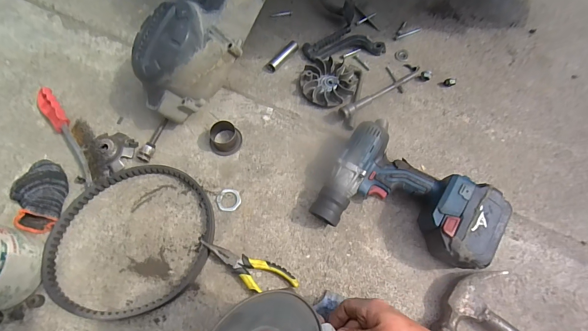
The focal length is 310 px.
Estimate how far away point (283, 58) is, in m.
0.620
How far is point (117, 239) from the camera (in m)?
0.461
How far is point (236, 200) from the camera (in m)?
0.510
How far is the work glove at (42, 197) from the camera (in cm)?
48.4
